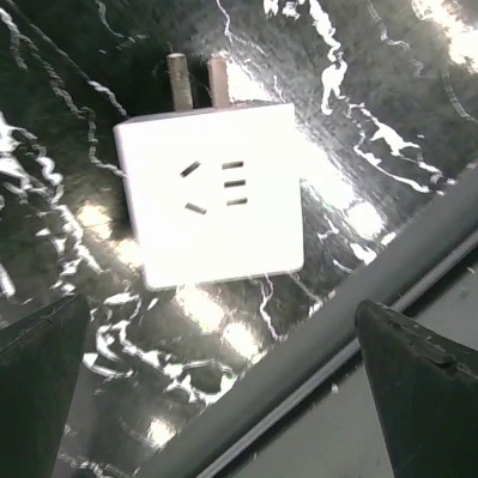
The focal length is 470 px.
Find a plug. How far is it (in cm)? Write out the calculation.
Location: (212, 173)
Endpoints: (124, 177), (294, 154)
Size in pixels = sqrt((294 - 124)**2 + (177 - 154)**2) = 172 px
True size ~ 5.8 cm
Distance = focal length * true size / size in pixels = 470 * 5.8 / 172 = 15.8 cm
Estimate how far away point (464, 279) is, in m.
0.24
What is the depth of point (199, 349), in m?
0.24
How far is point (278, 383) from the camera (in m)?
0.26
